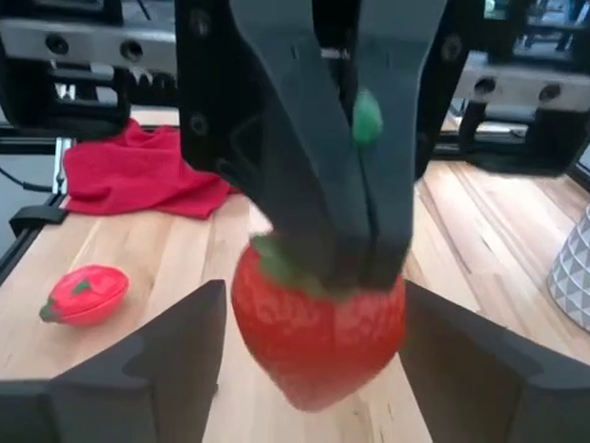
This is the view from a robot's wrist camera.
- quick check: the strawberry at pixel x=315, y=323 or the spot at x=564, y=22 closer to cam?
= strawberry at pixel x=315, y=323
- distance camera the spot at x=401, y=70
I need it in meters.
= 0.080
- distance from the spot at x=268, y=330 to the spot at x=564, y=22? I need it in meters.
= 0.122
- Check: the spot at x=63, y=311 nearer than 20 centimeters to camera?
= No
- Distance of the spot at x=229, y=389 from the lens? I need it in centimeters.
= 30.5
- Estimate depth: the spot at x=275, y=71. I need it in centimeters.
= 7.1
